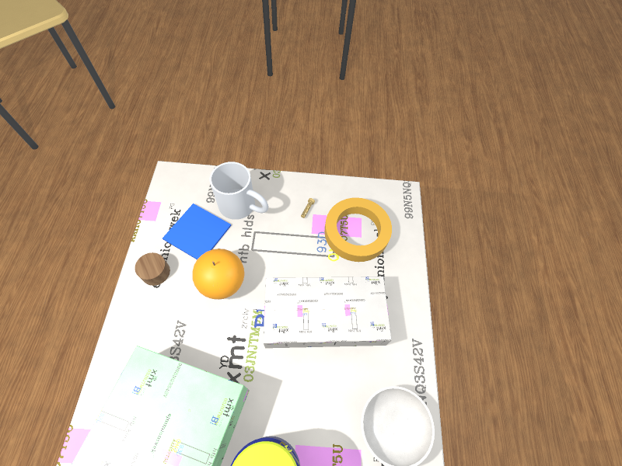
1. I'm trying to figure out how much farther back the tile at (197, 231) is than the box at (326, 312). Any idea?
9.1 cm, approximately.
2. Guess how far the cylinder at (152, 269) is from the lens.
Somewhere near 57.2 cm.
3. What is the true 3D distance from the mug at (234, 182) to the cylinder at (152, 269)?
I get 20.2 cm.
